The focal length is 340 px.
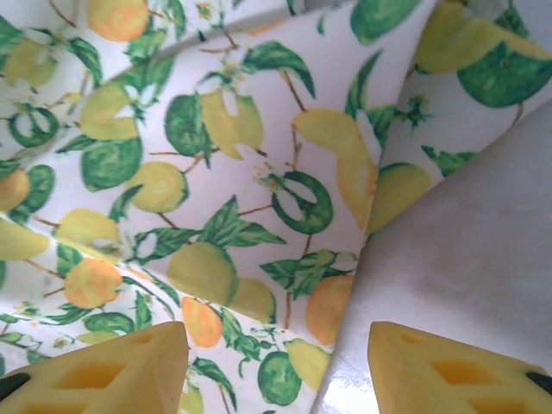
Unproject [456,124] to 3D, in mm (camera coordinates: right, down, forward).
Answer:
(47, -22, 87)

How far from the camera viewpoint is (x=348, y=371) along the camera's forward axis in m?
0.120

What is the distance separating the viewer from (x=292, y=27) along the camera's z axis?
8.4 centimetres

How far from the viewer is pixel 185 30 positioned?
0.411 ft

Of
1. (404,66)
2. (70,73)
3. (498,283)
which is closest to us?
(404,66)

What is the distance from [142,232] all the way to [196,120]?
0.041 m

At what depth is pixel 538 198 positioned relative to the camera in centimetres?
9.0

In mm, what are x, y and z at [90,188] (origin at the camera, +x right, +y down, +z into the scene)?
(-64, -8, 116)

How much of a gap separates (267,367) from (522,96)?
0.379 feet

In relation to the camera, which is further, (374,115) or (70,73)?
(70,73)

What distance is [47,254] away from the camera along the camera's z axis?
0.139 metres

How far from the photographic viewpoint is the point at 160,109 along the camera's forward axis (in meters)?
0.108

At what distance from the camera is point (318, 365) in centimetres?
11.3

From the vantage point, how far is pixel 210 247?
0.105 m

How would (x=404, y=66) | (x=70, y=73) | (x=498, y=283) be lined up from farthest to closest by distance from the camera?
(x=70, y=73) > (x=498, y=283) > (x=404, y=66)

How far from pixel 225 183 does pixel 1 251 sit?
10.2cm

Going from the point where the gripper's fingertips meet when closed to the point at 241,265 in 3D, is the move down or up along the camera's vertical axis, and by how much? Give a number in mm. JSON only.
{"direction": "up", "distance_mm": 19}

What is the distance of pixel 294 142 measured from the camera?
0.288 ft

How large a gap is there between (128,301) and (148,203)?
62 millimetres

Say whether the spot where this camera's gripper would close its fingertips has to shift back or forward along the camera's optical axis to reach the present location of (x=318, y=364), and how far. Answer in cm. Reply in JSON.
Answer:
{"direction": "forward", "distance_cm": 1.9}

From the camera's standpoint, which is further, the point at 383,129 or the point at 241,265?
the point at 241,265

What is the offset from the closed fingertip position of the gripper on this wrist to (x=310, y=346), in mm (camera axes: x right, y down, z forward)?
(10, 8, 16)

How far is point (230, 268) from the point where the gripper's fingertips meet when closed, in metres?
0.025

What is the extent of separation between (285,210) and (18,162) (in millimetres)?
106

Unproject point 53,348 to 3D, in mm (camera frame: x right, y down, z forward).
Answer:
(-111, 69, 168)

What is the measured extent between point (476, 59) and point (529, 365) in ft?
0.231

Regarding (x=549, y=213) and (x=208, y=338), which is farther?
(x=208, y=338)
